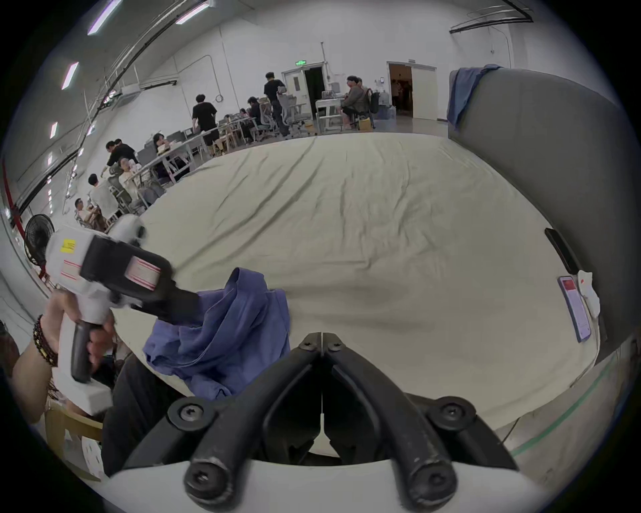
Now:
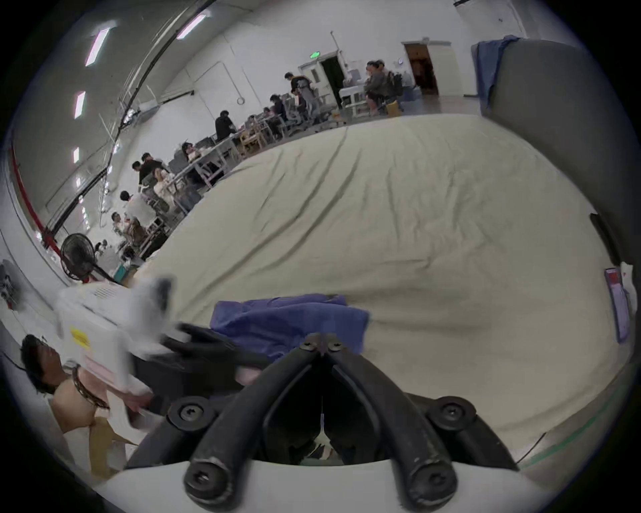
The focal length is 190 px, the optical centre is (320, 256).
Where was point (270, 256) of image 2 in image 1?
[221, 252]
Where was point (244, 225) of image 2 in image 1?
[201, 221]
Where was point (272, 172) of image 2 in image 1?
[235, 173]
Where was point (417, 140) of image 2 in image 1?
[379, 154]
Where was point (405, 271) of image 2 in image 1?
[346, 271]
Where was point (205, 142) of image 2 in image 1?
[176, 135]
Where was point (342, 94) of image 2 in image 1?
[318, 105]
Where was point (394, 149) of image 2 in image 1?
[354, 161]
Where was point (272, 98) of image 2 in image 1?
[250, 100]
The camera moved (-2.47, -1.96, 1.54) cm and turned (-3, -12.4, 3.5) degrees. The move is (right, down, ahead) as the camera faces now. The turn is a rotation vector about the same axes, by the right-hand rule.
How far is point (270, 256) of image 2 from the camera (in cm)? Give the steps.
Match in image 1: (221, 252)
Lens distortion: too large to triangulate
Depth ~ 43.2 cm
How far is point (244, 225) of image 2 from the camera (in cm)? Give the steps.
Match in image 1: (201, 221)
Lens distortion: too large to triangulate
Depth ~ 58.9 cm
